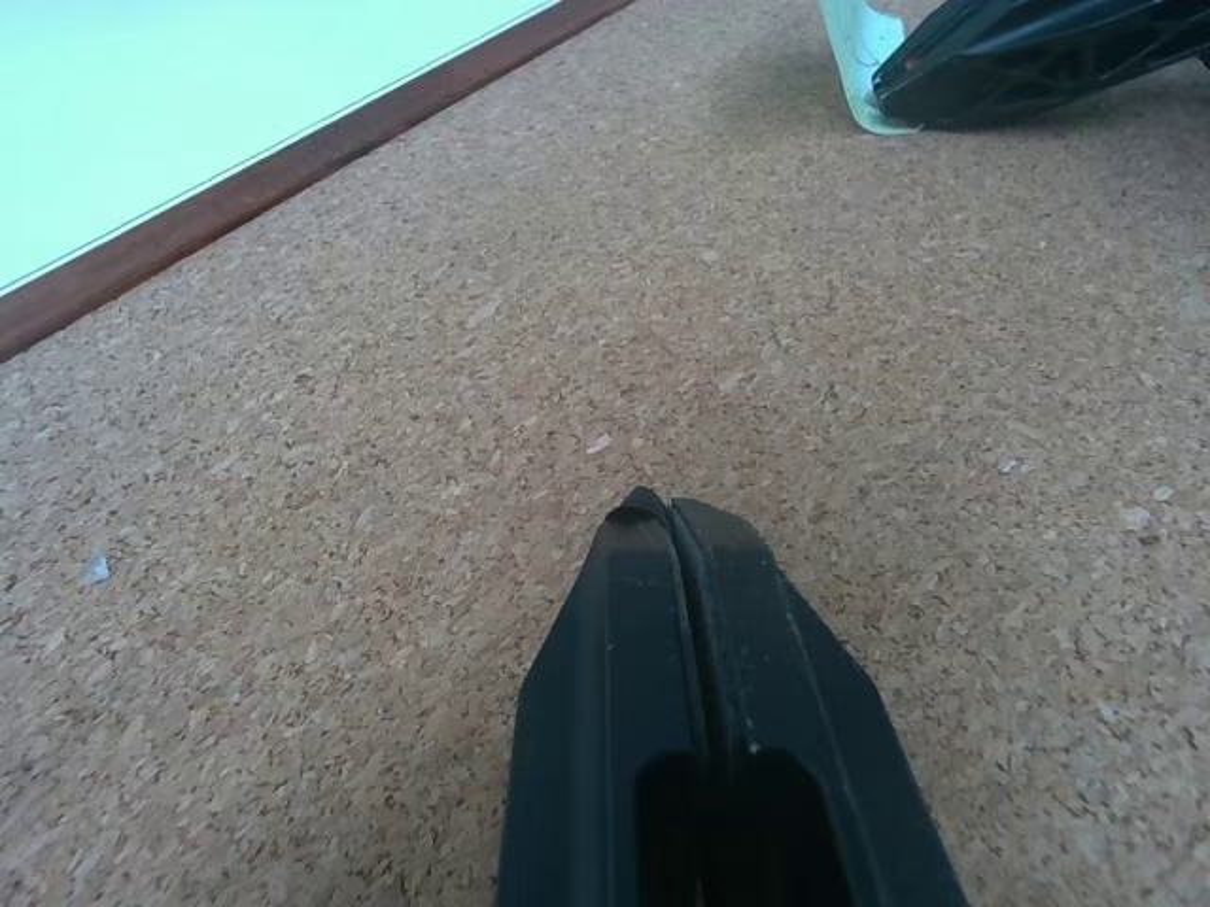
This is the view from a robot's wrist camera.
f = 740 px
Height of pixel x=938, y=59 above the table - 1.7 cm
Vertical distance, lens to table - 8.9 cm
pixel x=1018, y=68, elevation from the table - 1.6 cm
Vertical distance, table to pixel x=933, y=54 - 1.7 cm
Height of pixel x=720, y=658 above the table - 2.6 cm
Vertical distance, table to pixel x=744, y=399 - 0.0 cm
